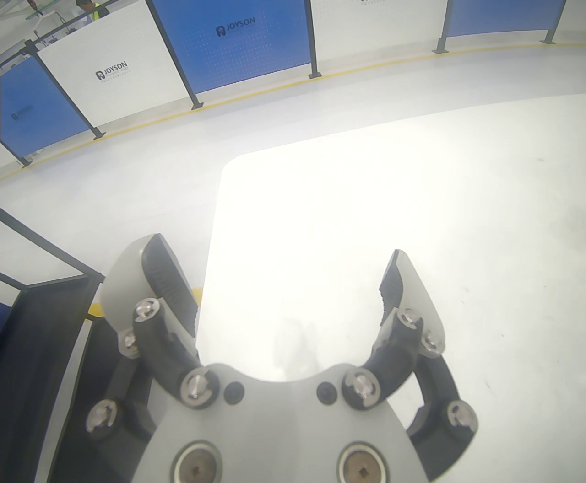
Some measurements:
> Find the distance between the surface at (134, 24) and the surface at (286, 303). Report lengths in mm. Digits only.
3270
> I'm trying to tell which is farther from the camera, the surface at (339, 326) or the surface at (214, 21).
surface at (214, 21)
> Which one is less deep in the scene, the surface at (203, 351) or the surface at (134, 24)?
surface at (203, 351)
> the surface at (130, 179) vs the surface at (460, 309), which is further away
surface at (130, 179)
